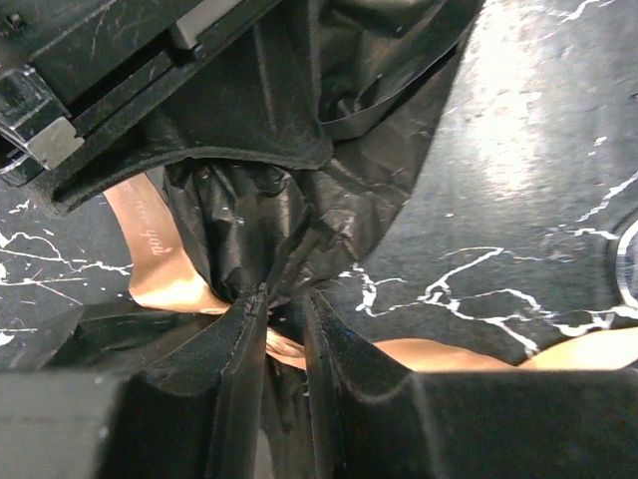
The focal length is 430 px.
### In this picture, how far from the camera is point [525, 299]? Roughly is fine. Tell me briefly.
Close to 20 cm.

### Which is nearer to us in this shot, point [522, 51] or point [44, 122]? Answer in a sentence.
Point [44, 122] is the nearer one.

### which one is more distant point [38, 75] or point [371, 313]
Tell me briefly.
Point [371, 313], by depth.

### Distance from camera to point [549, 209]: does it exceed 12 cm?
yes

